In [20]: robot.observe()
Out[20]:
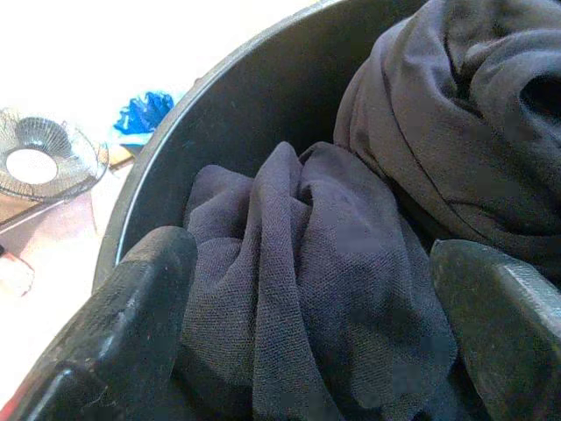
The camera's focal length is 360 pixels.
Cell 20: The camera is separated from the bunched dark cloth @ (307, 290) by 11.9 centimetres.
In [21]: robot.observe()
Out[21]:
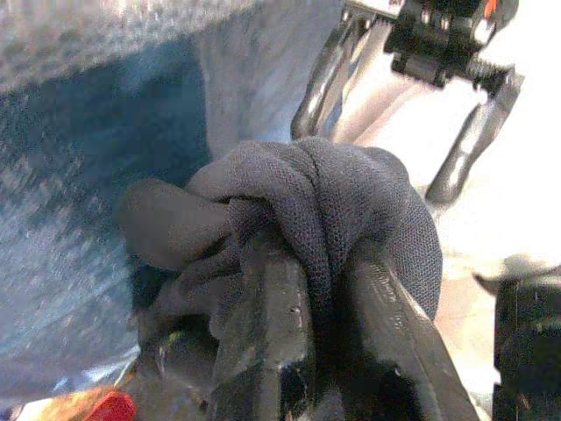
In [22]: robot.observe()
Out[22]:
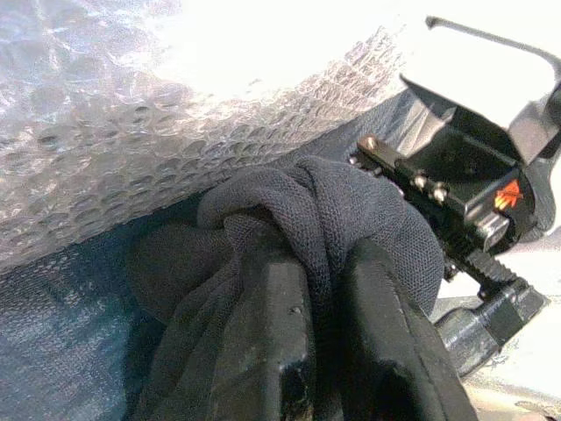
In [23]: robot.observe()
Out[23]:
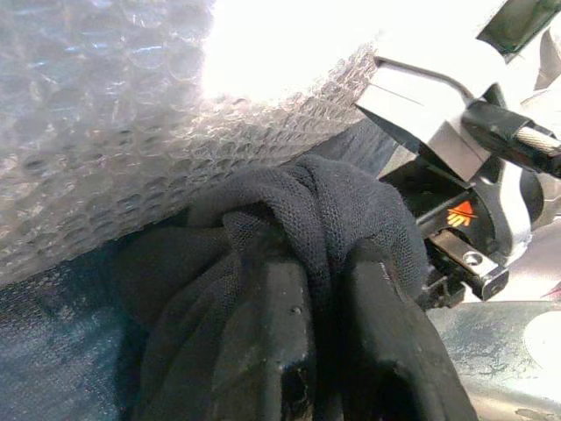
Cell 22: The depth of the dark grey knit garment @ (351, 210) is 8.2 centimetres.
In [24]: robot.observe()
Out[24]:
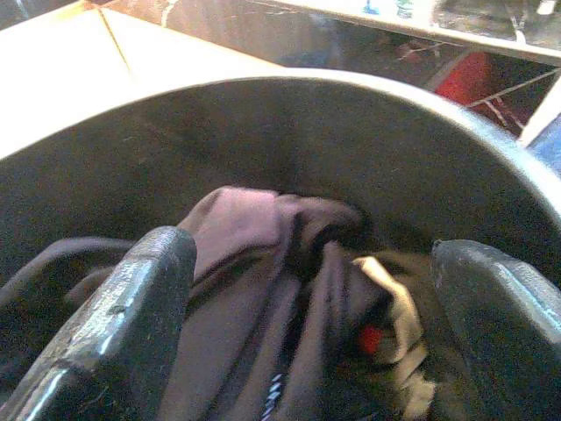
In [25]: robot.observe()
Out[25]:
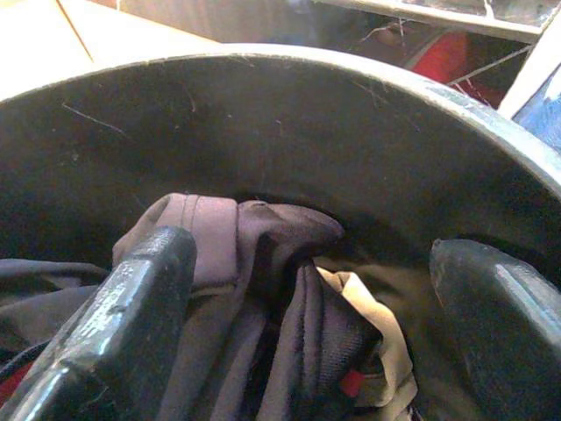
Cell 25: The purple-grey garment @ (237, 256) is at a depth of 15.6 centimetres.
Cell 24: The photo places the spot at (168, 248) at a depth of 8.2 centimetres.
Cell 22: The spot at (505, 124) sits 9.1 centimetres from the camera.
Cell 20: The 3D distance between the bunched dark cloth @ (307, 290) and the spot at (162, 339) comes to 5.7 centimetres.
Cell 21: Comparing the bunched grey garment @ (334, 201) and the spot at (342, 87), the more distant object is the spot at (342, 87).
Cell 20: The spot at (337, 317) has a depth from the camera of 11.9 centimetres.
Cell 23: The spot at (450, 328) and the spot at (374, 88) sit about 26.0 centimetres from each other.
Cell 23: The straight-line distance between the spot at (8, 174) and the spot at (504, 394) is 30.5 centimetres.
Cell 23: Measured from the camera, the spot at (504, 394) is 24.8 centimetres away.
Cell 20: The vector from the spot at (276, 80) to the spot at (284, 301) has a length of 15.8 centimetres.
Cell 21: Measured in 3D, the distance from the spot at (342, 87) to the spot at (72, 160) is 16.2 centimetres.
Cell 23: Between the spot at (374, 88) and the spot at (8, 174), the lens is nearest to the spot at (8, 174).
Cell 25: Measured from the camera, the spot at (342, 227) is 18.1 centimetres away.
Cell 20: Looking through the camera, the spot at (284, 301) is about 10.8 centimetres away.
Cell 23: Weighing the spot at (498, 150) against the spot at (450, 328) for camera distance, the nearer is the spot at (498, 150).
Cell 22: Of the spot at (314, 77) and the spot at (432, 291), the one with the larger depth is the spot at (314, 77).
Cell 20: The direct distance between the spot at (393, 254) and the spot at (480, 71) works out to 7.6 centimetres.
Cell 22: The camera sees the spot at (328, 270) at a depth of 7.5 centimetres.
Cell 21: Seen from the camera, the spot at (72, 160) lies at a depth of 18.8 centimetres.
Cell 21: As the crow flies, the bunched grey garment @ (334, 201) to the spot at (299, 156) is 1.5 centimetres.
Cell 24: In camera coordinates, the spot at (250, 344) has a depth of 16.9 centimetres.
